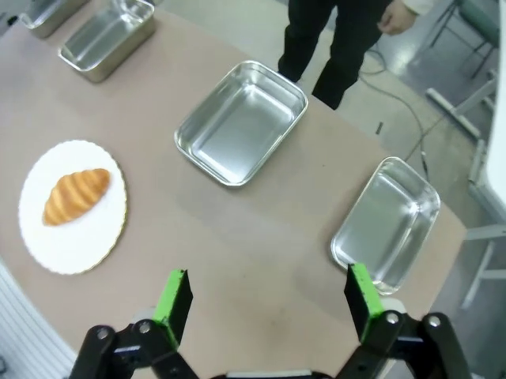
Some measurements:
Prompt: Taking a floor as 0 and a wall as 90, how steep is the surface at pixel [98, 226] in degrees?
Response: 10

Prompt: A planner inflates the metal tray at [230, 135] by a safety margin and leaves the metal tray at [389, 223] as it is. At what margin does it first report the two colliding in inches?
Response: 6

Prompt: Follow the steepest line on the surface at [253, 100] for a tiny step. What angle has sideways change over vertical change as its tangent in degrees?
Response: 87

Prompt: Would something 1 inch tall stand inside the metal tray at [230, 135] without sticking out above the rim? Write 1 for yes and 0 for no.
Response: 1

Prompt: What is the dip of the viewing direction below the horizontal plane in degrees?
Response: 77

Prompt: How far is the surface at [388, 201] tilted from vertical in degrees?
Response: 88

